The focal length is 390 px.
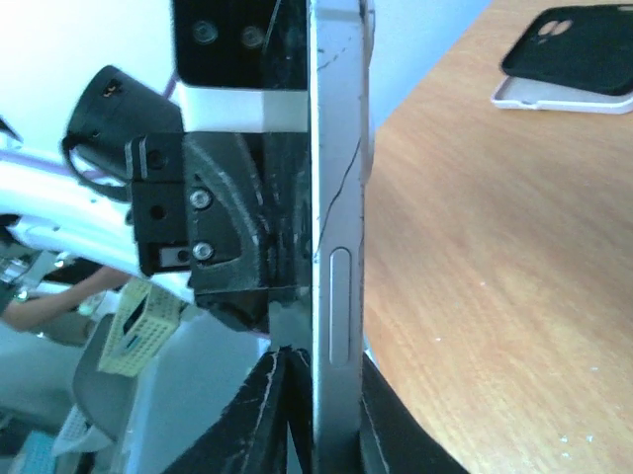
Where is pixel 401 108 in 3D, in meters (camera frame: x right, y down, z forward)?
(0.135, -0.196, 0.602)

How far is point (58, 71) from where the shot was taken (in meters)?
0.580

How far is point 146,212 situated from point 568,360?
0.880ft

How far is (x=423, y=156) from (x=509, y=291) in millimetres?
233

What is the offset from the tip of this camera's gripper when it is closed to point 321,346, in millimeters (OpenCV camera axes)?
(1, -16, -33)

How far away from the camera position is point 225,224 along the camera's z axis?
151mm

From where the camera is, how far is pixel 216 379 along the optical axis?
1.967ft

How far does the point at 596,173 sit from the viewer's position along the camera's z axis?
0.302 meters

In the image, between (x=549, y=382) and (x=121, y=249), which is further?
(x=121, y=249)

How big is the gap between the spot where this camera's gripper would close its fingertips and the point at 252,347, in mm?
496

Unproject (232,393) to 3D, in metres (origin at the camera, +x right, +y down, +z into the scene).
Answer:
(-0.113, 0.223, 0.540)

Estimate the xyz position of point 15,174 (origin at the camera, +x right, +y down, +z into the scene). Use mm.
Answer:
(-245, -49, 315)

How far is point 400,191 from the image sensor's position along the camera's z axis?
1.612 ft

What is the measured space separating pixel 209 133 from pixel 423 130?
42.9 centimetres

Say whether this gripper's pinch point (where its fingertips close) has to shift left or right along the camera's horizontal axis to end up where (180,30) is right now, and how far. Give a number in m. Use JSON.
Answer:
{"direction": "left", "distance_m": 0.050}

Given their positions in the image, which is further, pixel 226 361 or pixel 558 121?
pixel 226 361

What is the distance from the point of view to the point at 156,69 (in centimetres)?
60.0

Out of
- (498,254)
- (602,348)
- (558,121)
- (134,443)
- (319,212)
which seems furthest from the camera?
(134,443)

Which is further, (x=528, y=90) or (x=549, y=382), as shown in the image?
(x=528, y=90)

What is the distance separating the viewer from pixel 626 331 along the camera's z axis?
0.771 ft

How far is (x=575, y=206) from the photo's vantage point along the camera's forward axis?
0.987ft

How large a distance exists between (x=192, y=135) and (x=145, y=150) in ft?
0.077

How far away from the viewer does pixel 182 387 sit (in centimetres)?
67.5

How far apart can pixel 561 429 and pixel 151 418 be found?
2.267 feet

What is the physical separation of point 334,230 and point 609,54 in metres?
0.398

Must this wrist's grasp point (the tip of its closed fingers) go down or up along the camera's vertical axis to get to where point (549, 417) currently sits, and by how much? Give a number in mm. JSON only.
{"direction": "down", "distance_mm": 82}

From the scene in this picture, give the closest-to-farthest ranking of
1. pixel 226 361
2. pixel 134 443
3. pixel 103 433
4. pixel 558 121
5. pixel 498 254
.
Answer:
1. pixel 498 254
2. pixel 558 121
3. pixel 226 361
4. pixel 134 443
5. pixel 103 433
